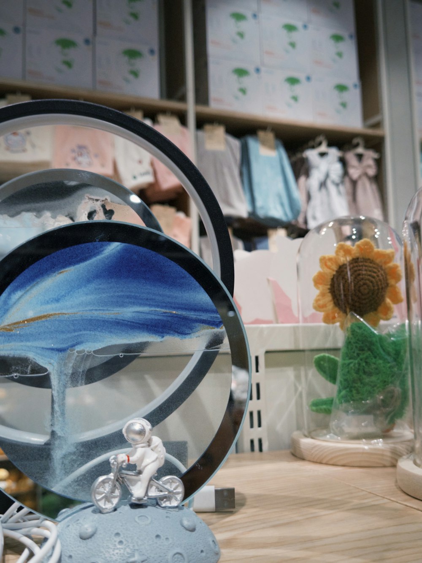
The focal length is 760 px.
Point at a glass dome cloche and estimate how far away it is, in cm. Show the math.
Pixel: (354, 345)
Edge pixels: (350, 217), (355, 464)
Apparent size = √((355 - 350)² + (464 - 217)²) = 247 px
Actual size ≈ 19.7 cm
Distance from the camera = focal length × actual size / apparent size = 760 × 19.7 / 247 = 60.6 cm
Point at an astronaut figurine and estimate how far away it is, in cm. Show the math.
Pixel: (142, 456)
Edge pixels: (141, 502), (142, 418)
Apparent size = √((142 - 141)² + (502 - 418)²) = 84 px
Actual size ≈ 5.1 cm
Distance from the camera = focal length × actual size / apparent size = 760 × 5.1 / 84 = 46.1 cm
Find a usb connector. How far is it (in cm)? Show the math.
Pixel: (214, 499)
Edge pixels: (193, 502), (234, 497)
Apparent size = √((234 - 193)² + (502 - 497)²) = 41 px
Actual size ≈ 2.8 cm
Distance from the camera = focal length × actual size / apparent size = 760 × 2.8 / 41 = 51.9 cm
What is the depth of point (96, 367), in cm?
48.5
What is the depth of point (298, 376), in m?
0.663
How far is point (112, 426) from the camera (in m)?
0.484
